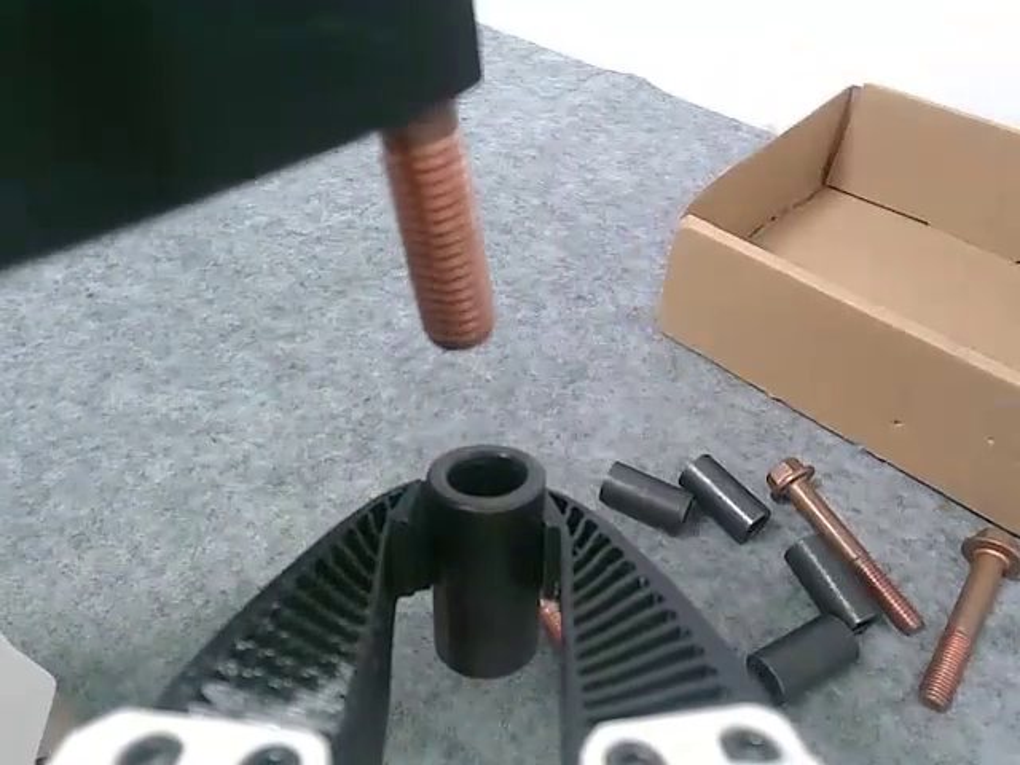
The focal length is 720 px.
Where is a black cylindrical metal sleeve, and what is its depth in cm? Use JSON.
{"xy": [840, 596], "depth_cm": 25.4}
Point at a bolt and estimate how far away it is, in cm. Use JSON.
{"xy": [791, 477], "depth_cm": 28.7}
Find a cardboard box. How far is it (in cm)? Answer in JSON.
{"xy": [845, 271], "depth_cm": 39.4}
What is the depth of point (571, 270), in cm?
39.4
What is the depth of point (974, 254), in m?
0.407
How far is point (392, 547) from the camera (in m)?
0.112
